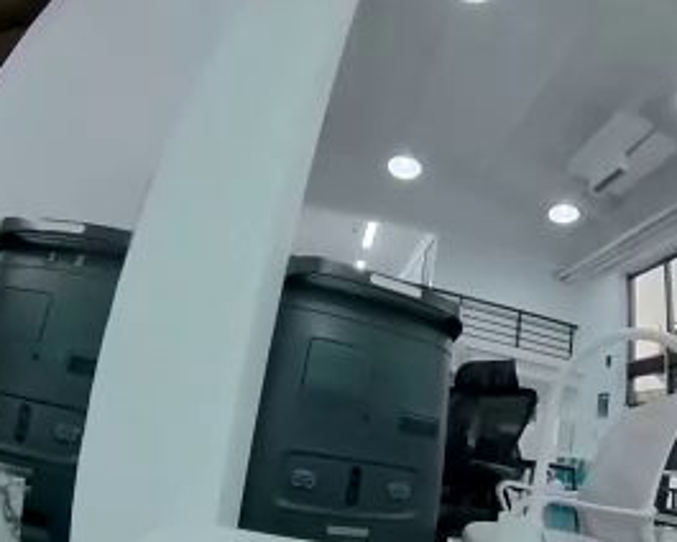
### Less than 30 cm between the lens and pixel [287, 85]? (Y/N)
N.

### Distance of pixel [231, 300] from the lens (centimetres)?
Approximately 53.9 cm.

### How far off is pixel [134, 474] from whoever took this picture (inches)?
Approximately 17.0 in.

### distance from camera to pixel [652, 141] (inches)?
Approximately 186.4 in.

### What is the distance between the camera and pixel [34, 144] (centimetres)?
Approximately 116.8 cm.

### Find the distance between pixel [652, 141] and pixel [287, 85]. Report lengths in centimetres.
Approximately 626.7 cm.

